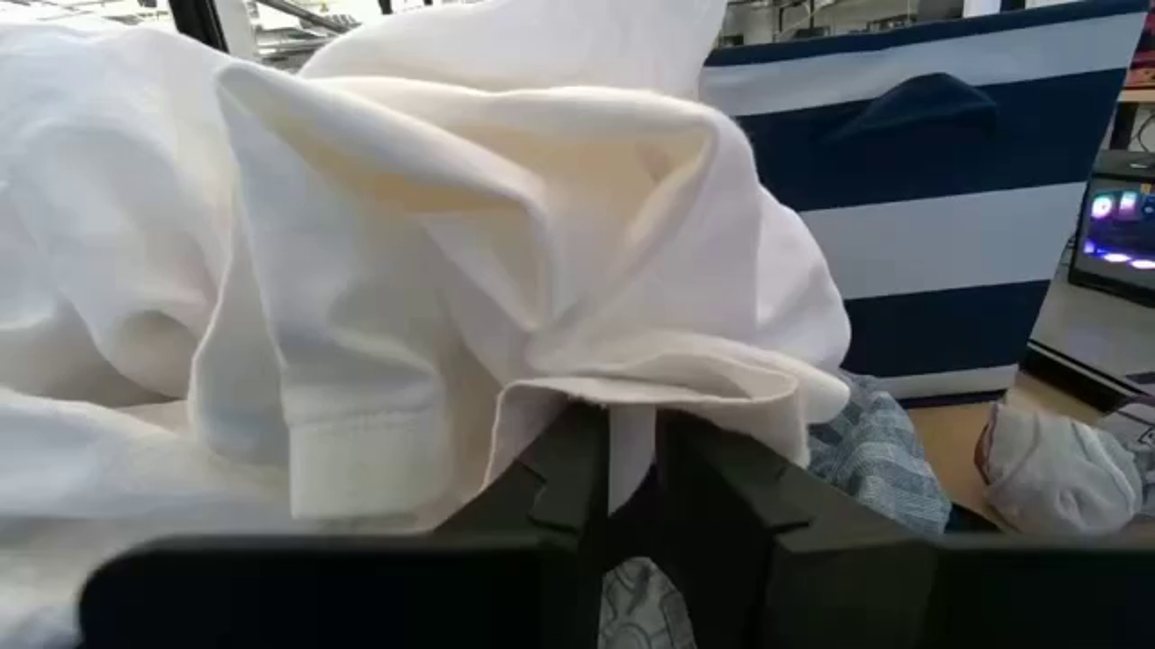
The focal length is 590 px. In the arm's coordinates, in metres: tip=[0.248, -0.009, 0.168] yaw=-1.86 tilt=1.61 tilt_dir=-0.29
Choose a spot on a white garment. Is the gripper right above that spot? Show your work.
White garment: pixel (489, 237)
Going straight down, the gripper lands at: (635, 422)
Error right in the picture ≈ -0.023 m
Error up in the picture ≈ 0.006 m
Picture right, in the arm's axes = (cos(yaw), sin(yaw)) = (cos(-1.86), sin(-1.86)) = (-0.285, -0.958)
Picture up, in the arm's axes = (-sin(yaw), cos(yaw)) = (0.958, -0.285)
Move = error right × picture right + error up × picture up = -0.023 × (-0.285, -0.958) + 0.006 × (0.958, -0.285) = (0.012, 0.020) m
Target = tip + move = (0.248, -0.009) + (0.012, 0.020) = (0.260, 0.011) m
Distance to move = √(0.012² + 0.020²) = 0.023 m
Lined up (within 0.02 m)? 0.023 ≥ 0.02, so no
